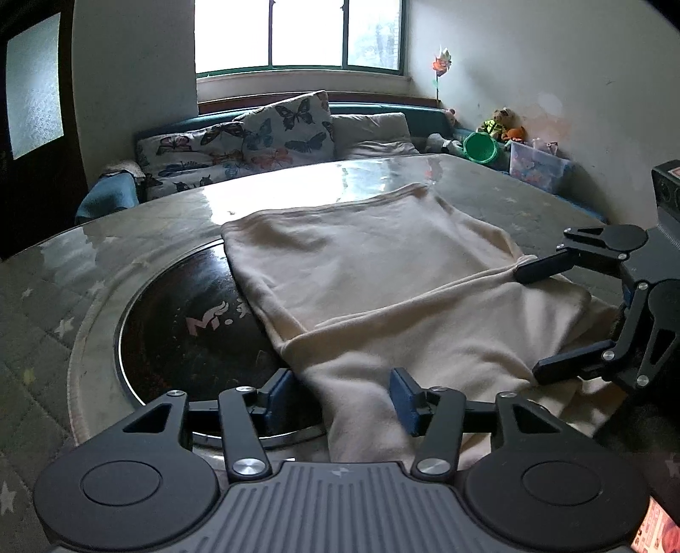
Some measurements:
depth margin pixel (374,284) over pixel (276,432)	4.0 inches
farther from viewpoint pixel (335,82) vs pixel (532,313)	Pixel (335,82)
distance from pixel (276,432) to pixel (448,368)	4.0 inches
